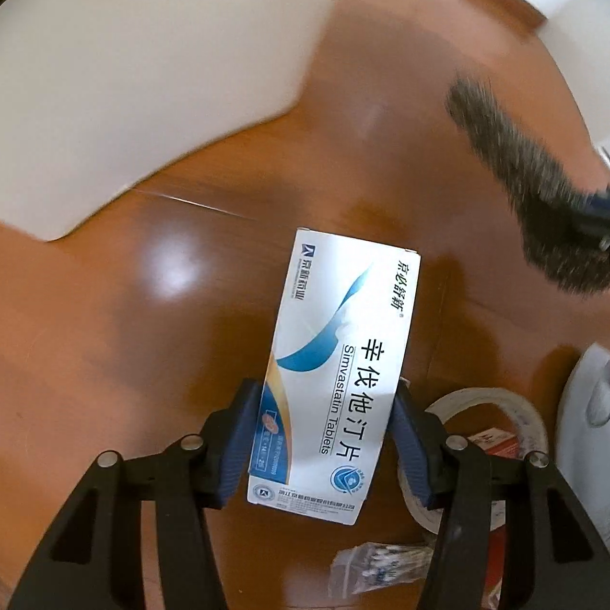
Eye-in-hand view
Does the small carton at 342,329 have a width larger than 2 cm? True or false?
True
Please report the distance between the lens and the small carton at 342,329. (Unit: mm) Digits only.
104
